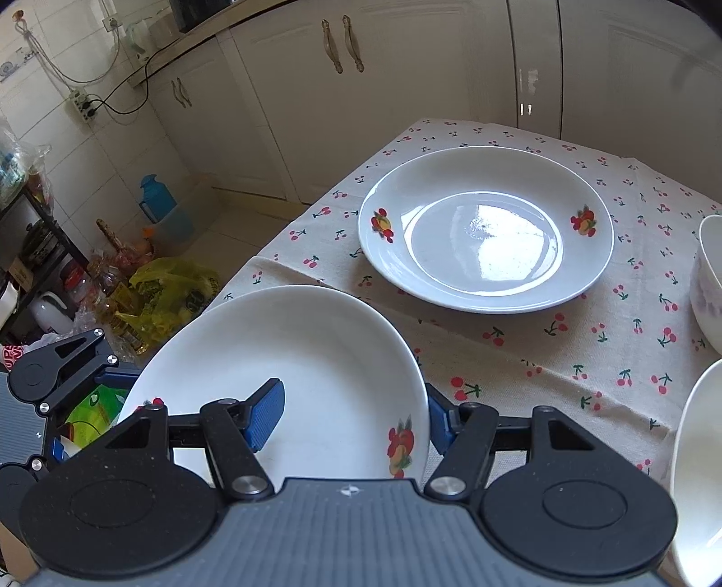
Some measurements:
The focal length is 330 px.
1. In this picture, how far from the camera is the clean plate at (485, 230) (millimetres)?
Roughly 235mm.
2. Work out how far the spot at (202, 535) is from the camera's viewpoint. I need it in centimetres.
4.0cm.
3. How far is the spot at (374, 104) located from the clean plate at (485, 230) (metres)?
roughly 0.601m
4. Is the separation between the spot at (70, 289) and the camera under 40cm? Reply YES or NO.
NO
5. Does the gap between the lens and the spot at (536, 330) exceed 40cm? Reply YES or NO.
NO
